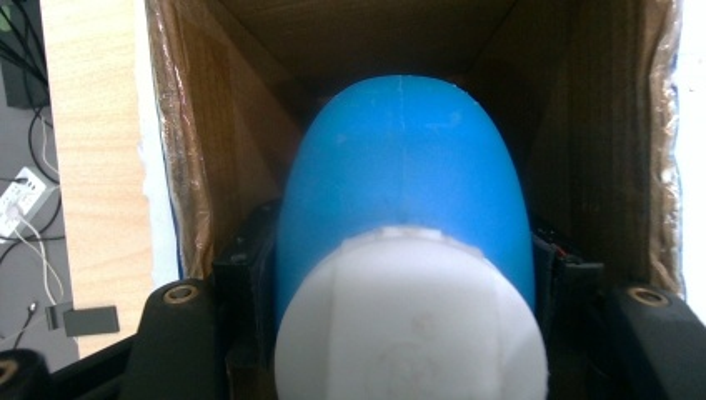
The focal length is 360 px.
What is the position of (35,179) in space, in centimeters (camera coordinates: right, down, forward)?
(-89.7, -6.1, 101.2)

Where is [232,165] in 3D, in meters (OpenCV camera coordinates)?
(-0.028, -0.008, 0.084)

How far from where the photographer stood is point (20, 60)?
3.103 feet

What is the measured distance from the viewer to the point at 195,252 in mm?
69

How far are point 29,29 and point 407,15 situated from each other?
1247 mm

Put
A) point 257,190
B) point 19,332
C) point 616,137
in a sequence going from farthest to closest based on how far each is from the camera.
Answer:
1. point 19,332
2. point 257,190
3. point 616,137

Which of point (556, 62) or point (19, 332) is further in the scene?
point (19, 332)

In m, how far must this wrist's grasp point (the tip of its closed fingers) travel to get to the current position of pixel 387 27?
0.063

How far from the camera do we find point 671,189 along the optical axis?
0.066 meters

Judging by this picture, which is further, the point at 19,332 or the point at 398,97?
the point at 19,332

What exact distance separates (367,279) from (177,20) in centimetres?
5.9

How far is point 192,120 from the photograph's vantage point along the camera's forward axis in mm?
66

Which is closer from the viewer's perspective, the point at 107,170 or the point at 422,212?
the point at 422,212

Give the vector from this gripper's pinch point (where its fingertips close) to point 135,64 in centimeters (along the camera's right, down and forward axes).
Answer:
(-17.1, -10.8, 15.2)

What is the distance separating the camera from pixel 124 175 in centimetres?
27.2

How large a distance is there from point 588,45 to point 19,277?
4.691 feet

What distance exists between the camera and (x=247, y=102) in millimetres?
95

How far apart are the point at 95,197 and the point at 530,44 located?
0.309m

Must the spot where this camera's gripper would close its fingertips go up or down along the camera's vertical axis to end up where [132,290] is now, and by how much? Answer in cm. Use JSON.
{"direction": "down", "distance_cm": 6.2}

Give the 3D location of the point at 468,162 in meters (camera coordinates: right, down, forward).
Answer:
(0.023, -0.008, 0.071)

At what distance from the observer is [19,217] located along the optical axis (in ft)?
3.364

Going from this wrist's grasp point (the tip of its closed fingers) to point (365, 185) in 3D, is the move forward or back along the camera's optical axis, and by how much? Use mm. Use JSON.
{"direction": "back", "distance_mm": 44}

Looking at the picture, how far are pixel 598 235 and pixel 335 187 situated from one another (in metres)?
0.053

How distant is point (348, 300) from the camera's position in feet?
0.182

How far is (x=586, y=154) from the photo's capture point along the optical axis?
0.088 metres

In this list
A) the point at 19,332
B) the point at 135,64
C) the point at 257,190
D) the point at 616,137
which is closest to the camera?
the point at 616,137
